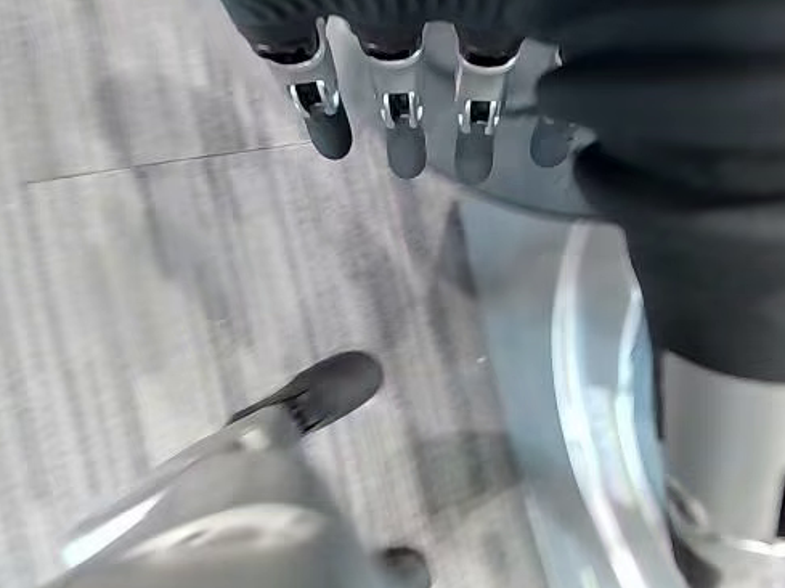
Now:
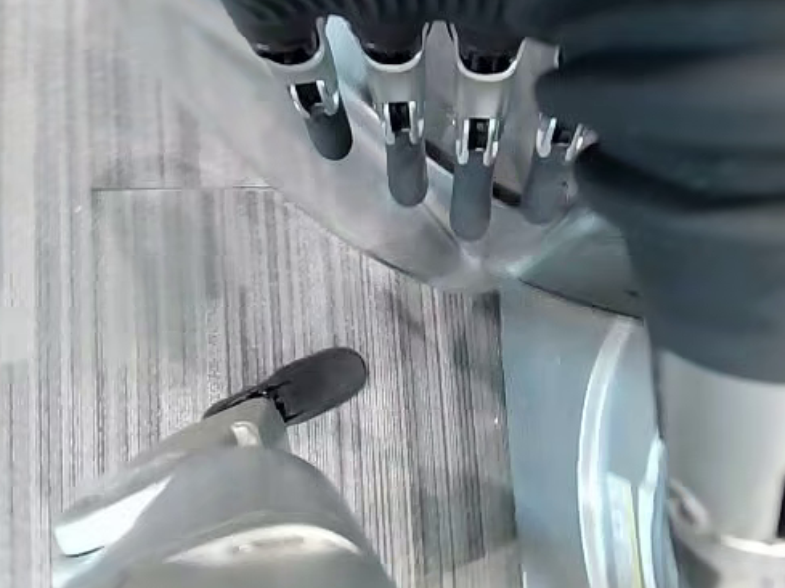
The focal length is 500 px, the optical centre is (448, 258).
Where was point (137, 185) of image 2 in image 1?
[67, 173]
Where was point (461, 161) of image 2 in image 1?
moved
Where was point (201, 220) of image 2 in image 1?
[142, 201]
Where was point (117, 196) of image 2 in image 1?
[48, 188]
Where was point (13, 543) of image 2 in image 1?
[13, 549]
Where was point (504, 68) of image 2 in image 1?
on the gripper
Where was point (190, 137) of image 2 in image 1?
[114, 114]
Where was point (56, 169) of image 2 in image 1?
out of view
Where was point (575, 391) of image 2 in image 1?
[547, 314]
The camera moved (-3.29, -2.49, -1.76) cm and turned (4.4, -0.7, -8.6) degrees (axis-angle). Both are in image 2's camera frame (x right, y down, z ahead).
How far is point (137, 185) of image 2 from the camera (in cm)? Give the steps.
In image 1: (67, 173)
Lens distortion: small
Corrected for the turn = (67, 173) rotated by (-4.4, 0.7, 8.6) degrees = (96, 158)
Disparity in x = 96 − 137 = -41 px
Pixels from centre = 96 − 448 = -352 px
Depth = (focal length × move right − pixels from centre × move ahead) ÷ disparity = (500 × (-3.29) − (-352) × (-1.76)) ÷ (-41) = (-1645 − 619.52) ÷ (-41) = -2264.52 ÷ (-41) = 55.2 cm
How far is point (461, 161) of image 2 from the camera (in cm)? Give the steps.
In image 1: it moved, so can't triangulate
Depth by eye ≈ 17.6 cm
